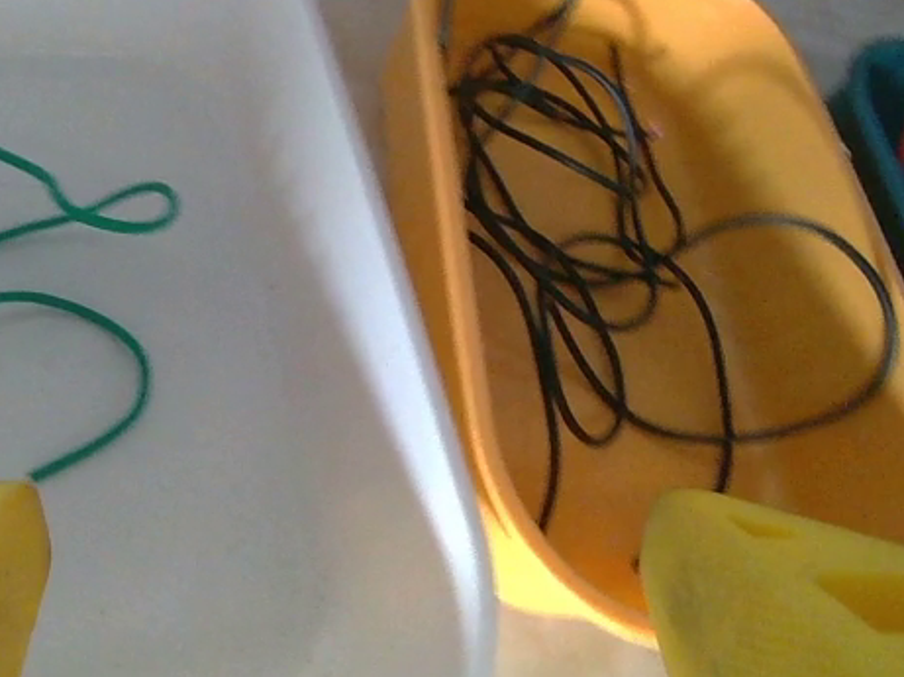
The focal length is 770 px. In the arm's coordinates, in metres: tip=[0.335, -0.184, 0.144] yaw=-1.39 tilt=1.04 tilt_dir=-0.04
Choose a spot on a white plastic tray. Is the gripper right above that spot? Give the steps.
White plastic tray: pixel (269, 550)
Where the gripper would land: (168, 619)
Error right in the picture ≈ 0.026 m
Error up in the picture ≈ 0.019 m
Picture right, in the arm's axes = (cos(yaw), sin(yaw)) = (cos(-1.39), sin(-1.39)) = (0.180, -0.984)
Picture up, in the arm's axes = (-sin(yaw), cos(yaw)) = (0.984, 0.180)
Move = error right * picture right + error up * picture up = 0.026 * (0.180, -0.984) + 0.019 * (0.984, 0.180) = (0.023, -0.022) m
Target = tip + move = (0.335, -0.184) + (0.023, -0.022) = (0.358, -0.206) m
Distance to move = sqrt(0.023^2 + (-0.022)^2) = 0.032 m
Lined up (within 0.02 m)? 0.032 >= 0.02, so no
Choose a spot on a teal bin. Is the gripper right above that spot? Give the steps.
Teal bin: pixel (893, 69)
Where the gripper would land: (168, 619)
Error right in the picture ≈ 0.277 m
Error up in the picture ≈ 0.223 m
Picture right, in the arm's axes = (cos(yaw), sin(yaw)) = (cos(-1.39), sin(-1.39)) = (0.180, -0.984)
Picture up, in the arm's axes = (-sin(yaw), cos(yaw)) = (0.984, 0.180)
Move = error right * picture right + error up * picture up = 0.277 * (0.180, -0.984) + 0.223 * (0.984, 0.180) = (0.269, -0.232) m
Target = tip + move = (0.335, -0.184) + (0.269, -0.232) = (0.604, -0.416) m
Distance to move = sqrt(0.269^2 + (-0.232)^2) = 0.355 m
Lined up (within 0.02 m)? 0.355 >= 0.02, so no
